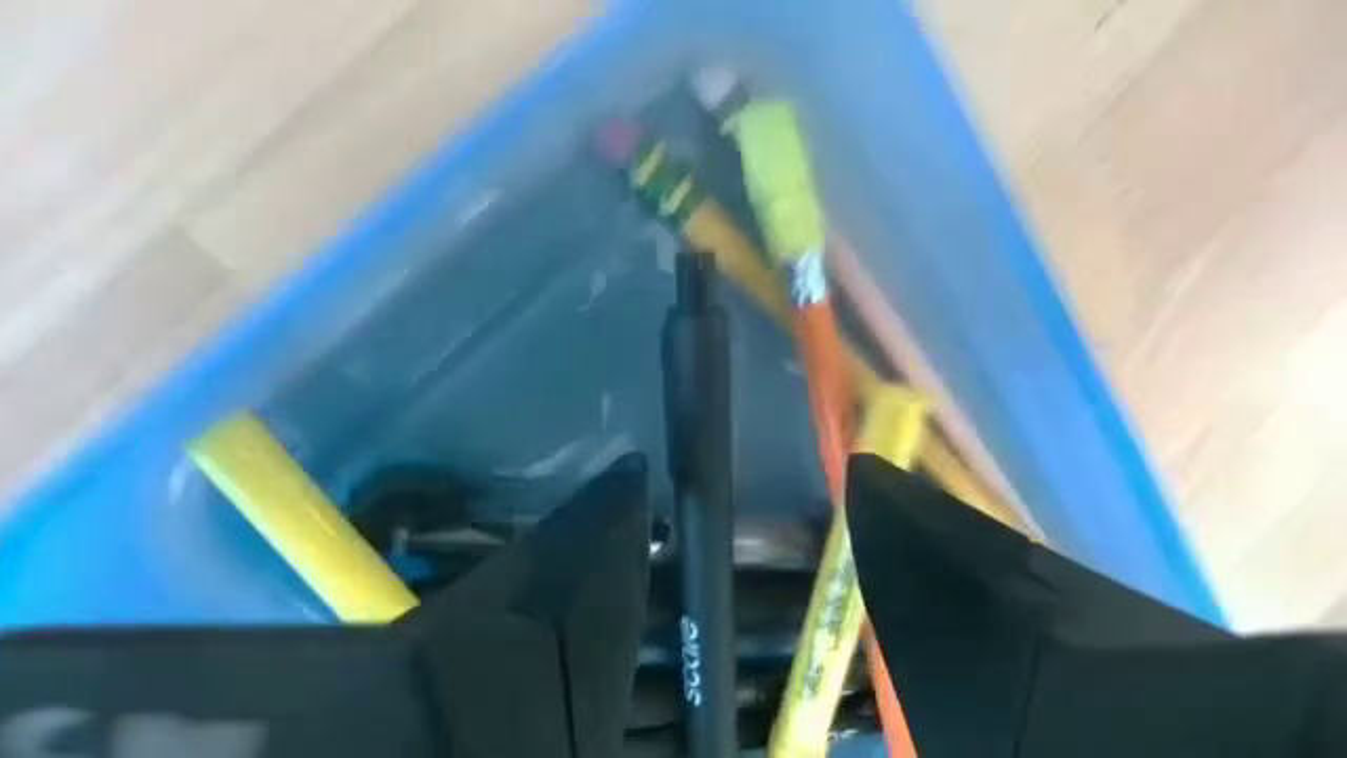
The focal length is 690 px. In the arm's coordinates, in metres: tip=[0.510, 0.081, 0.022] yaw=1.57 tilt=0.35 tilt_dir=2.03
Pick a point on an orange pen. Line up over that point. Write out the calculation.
Orange pen: at (828, 401)
Where the gripper would land: (710, 476)
Offset right in the image ≈ 0.024 m
Offset up in the image ≈ 0.012 m
Image right, in the arm's axes = (cos(yaw), sin(yaw)) = (cos(1.57), sin(1.57)) = (0.001, 1.000)
Image up, in the arm's axes = (-sin(yaw), cos(yaw)) = (-1.000, 0.001)
Move = offset right × image right + offset up × image up = 0.024 × (0.001, 1.000) + 0.012 × (-1.000, 0.001) = (-0.012, 0.024) m
Goal = tip + move = (0.510, 0.081) + (-0.012, 0.024) = (0.498, 0.105) m
Distance to move = √((-0.012)² + 0.024²) = 0.027 m
Already lined up (within 0.02 m)? 0.027 ≥ 0.02, so no
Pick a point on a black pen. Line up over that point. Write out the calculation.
Black pen: at (701, 422)
Where the gripper would land: (710, 476)
Offset right in the image ≈ -0.001 m
Offset up in the image ≈ 0.010 m
Image right, in the arm's axes = (cos(yaw), sin(yaw)) = (cos(1.57), sin(1.57)) = (0.001, 1.000)
Image up, in the arm's axes = (-sin(yaw), cos(yaw)) = (-1.000, 0.001)
Move = offset right × image right + offset up × image up = -0.001 × (0.001, 1.000) + 0.010 × (-1.000, 0.001) = (-0.010, -0.001) m
Goal = tip + move = (0.510, 0.081) + (-0.010, -0.001) = (0.500, 0.080) m
Distance to move = √((-0.010)² + (-0.001)²) = 0.010 m
Already lined up (within 0.02 m)? 0.010 < 0.02, so yes
